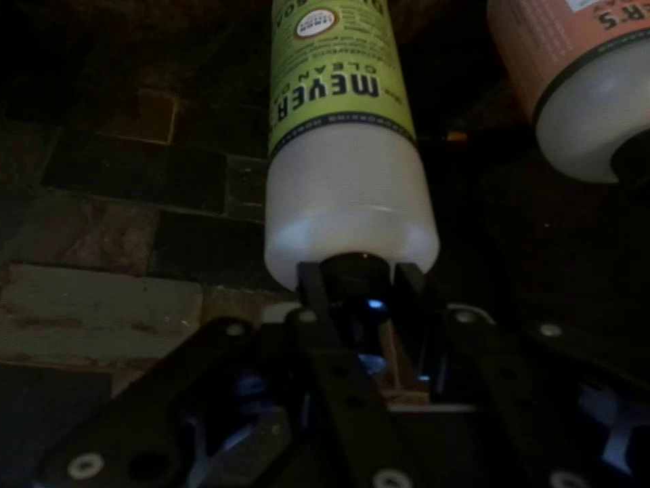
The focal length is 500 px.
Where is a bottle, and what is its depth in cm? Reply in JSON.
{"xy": [347, 184], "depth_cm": 16.0}
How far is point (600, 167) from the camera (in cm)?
20.7
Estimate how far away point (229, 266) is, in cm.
26.7
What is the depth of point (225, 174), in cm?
30.1
